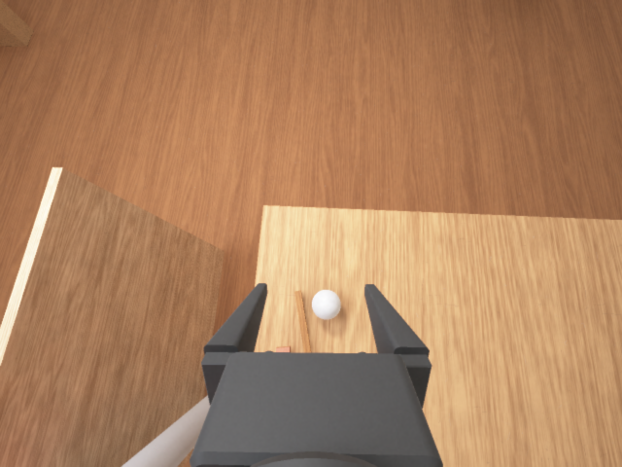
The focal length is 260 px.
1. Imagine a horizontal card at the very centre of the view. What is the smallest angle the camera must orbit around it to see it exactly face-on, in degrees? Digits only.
14
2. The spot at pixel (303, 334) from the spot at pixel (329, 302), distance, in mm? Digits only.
90
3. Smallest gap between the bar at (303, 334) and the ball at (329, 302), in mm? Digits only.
20
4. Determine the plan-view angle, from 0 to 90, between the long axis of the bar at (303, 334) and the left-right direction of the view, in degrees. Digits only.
80
